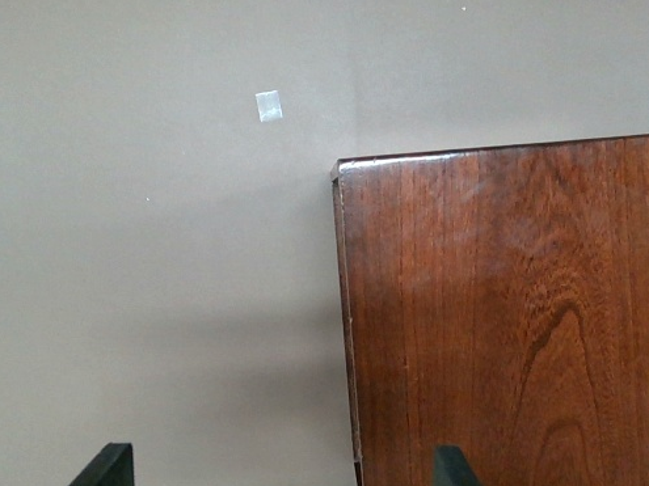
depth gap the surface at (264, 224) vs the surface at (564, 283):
204 millimeters
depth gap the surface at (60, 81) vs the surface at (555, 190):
190 millimeters
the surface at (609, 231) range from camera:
356 millimeters
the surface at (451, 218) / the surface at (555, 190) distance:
74 millimeters
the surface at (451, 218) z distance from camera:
353 millimeters
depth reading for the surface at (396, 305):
357 millimeters
